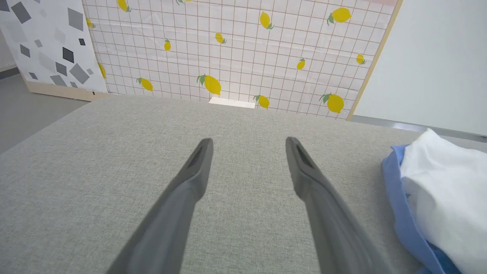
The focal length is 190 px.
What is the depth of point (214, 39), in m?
0.772
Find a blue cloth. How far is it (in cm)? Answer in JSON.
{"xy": [430, 255], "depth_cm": 13.1}
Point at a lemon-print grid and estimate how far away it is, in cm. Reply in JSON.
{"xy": [131, 53], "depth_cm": 84.5}
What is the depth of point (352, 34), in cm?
70.4
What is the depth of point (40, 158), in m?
0.226
